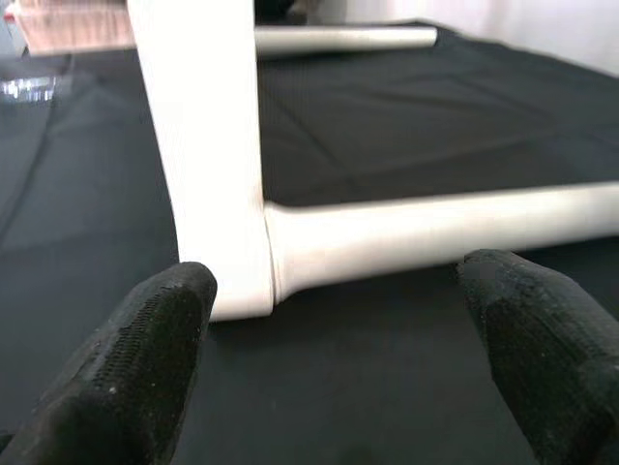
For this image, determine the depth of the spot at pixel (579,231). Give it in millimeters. 235 mm
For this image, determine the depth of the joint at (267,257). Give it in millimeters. 187 mm
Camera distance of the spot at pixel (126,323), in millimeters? 69 mm
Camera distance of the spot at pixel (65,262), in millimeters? 232 mm
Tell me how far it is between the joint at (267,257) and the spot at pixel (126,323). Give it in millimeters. 119 mm
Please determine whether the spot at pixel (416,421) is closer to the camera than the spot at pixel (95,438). no
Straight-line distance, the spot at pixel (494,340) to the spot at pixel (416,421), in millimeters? 102 mm
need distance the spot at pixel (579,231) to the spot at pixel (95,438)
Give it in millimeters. 265 mm
